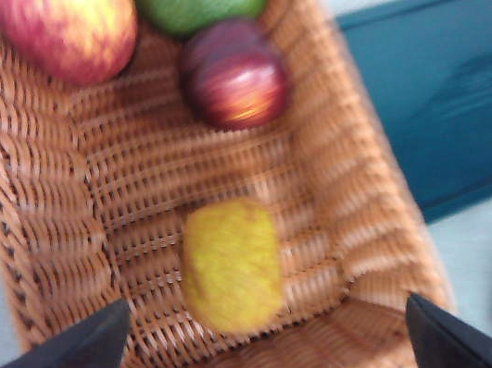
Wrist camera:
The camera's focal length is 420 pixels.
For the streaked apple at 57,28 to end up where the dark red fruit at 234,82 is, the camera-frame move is 8.7 cm right, 2.3 cm down and 1.4 cm forward.
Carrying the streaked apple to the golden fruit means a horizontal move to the right in the frame.
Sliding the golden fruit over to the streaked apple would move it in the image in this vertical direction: up.
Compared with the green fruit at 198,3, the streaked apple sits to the left in the photo.
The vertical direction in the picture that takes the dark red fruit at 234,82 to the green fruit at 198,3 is up.
